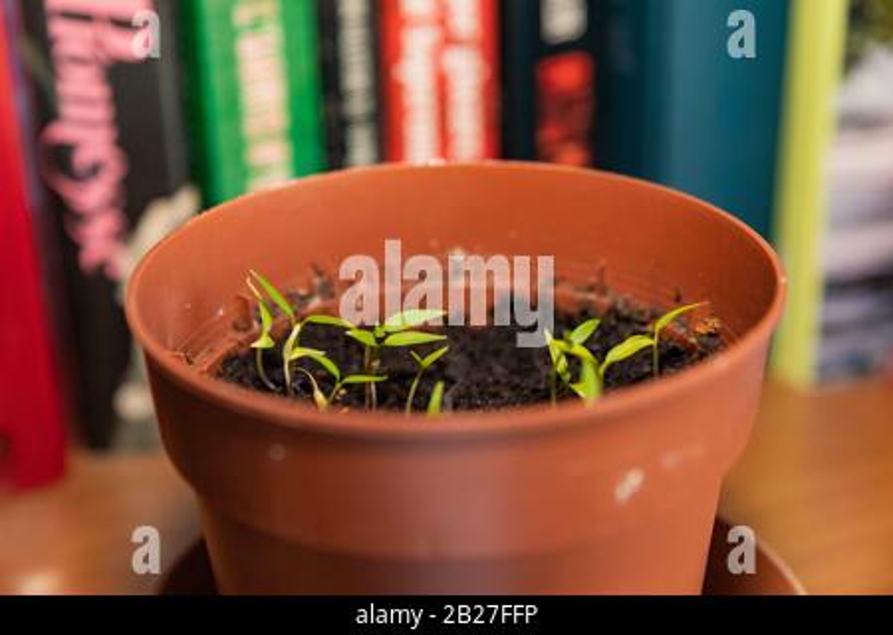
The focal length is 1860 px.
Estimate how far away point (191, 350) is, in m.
0.41
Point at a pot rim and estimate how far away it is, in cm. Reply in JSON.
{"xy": [471, 417], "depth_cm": 33.9}
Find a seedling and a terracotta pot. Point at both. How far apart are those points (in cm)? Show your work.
Seedling: pixel (296, 334), depth ≈ 41.0 cm
Terracotta pot: pixel (461, 467), depth ≈ 34.2 cm
Difference across the image ≈ 4.3 cm
Depth difference = 41.0 - 34.2 = 6.8 cm
Distance = √(difference across the image² + depth difference²) = √(4.3² + 6.8²) = 8.0 cm
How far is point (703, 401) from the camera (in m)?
0.35
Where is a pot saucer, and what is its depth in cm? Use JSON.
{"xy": [715, 580], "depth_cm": 42.2}
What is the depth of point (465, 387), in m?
0.41
